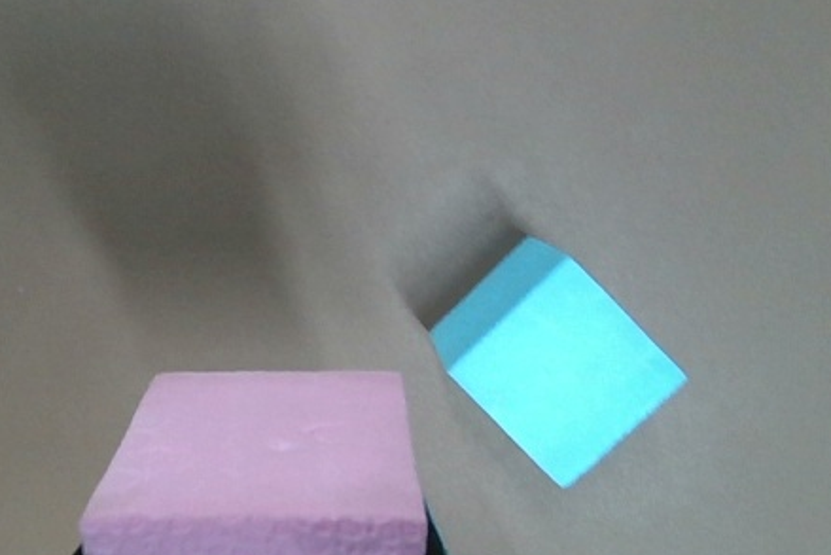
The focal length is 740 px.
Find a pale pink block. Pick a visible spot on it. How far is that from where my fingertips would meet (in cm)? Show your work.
Where the fingertips would meet: pixel (270, 516), depth ≈ 16.4 cm
Pale pink block: pixel (252, 529), depth ≈ 11.8 cm
Ahead = object depth − fingertip depth = 11.8 − 16.4 = -4.6 cm
Right of the fingertips ≈ 0.0 cm
Down from the fingertips ≈ -1.5 cm
Distance = √(ahead² + right² + down²) = √((-4.6)² + 0.0² + (-1.5)²) = 4.8 cm
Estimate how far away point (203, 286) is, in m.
0.315
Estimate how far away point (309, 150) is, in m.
0.305
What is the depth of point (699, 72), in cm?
29.2
